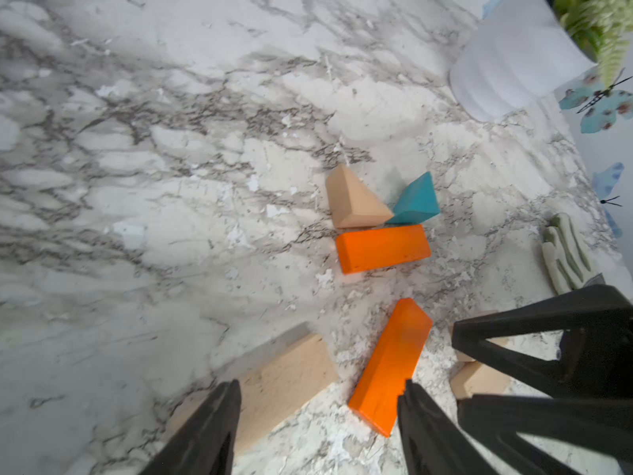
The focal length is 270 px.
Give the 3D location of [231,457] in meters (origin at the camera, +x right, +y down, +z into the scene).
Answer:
(-0.029, 0.070, 0.090)

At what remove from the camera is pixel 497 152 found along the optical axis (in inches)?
15.02

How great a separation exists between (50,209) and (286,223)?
132mm

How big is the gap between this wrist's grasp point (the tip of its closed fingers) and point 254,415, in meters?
0.07

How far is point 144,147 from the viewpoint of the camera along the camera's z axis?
0.17 meters

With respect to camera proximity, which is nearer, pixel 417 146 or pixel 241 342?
pixel 241 342

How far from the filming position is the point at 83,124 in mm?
157

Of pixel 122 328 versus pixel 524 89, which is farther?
pixel 524 89

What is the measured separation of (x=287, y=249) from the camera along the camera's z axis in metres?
0.19

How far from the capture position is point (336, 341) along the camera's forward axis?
0.19 m

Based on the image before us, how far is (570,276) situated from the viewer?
1.156ft

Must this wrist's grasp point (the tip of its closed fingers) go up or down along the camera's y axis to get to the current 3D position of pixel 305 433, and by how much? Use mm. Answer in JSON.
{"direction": "down", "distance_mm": 62}

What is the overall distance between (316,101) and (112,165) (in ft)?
0.56

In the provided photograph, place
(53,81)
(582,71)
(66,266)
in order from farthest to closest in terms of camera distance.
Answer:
(582,71), (53,81), (66,266)

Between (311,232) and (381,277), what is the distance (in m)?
0.07

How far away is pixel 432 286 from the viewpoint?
0.25 metres

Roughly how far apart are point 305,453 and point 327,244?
5.02 inches

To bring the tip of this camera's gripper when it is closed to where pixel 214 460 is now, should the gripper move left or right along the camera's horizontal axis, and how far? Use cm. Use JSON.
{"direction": "left", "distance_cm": 3.0}

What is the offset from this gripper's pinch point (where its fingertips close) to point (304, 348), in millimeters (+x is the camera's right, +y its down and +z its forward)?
(-7, 13, 69)

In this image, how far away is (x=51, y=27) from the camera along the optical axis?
0.16 meters

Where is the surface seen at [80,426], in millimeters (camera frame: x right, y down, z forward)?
(-109, 82, 121)

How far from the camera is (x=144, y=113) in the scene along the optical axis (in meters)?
0.17

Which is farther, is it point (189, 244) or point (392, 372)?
point (392, 372)

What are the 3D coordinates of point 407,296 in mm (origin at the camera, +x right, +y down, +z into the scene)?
(79, 48, 231)

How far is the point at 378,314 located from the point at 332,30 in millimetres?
280

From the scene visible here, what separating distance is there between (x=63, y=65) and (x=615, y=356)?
1.077ft

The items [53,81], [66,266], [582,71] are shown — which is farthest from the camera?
[582,71]
